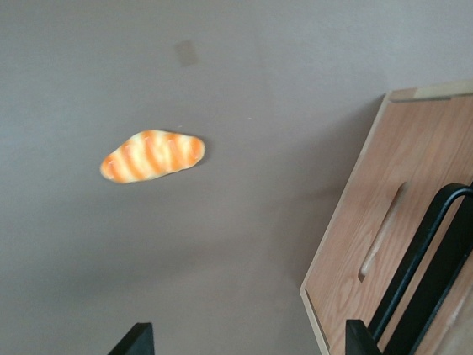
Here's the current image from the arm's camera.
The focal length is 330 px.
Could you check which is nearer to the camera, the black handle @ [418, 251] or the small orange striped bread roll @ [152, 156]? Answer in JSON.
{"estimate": "black handle"}

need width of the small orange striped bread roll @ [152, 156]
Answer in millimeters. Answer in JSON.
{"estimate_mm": 60}

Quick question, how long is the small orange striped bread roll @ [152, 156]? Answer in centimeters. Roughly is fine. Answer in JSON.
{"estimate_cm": 13}

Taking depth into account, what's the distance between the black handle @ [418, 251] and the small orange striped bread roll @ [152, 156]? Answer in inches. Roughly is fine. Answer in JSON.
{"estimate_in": 13}

